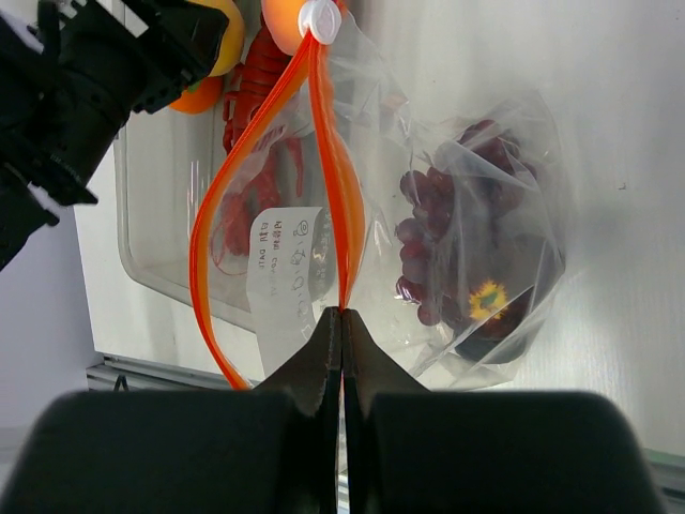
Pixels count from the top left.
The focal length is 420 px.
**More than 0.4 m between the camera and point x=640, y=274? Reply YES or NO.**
NO

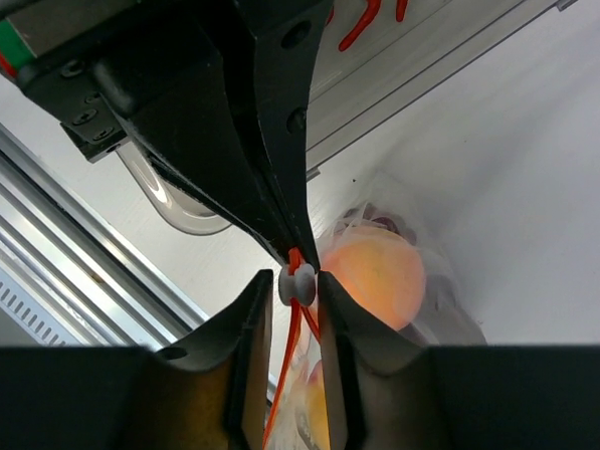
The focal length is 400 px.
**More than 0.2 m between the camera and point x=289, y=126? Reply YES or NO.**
NO

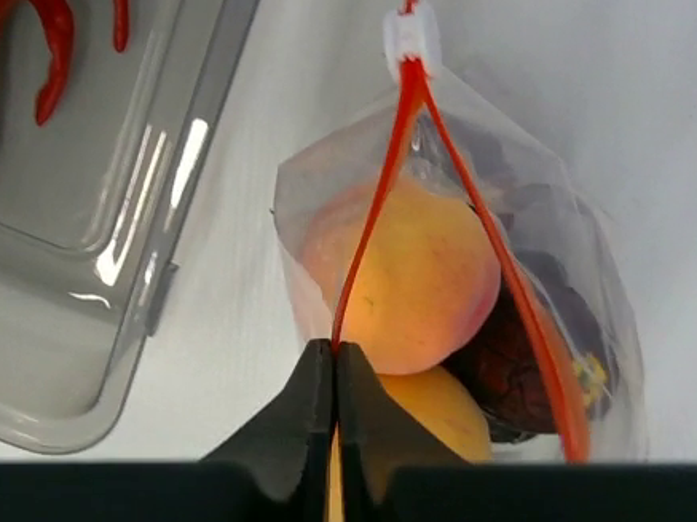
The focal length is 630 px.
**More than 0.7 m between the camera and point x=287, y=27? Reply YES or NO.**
NO

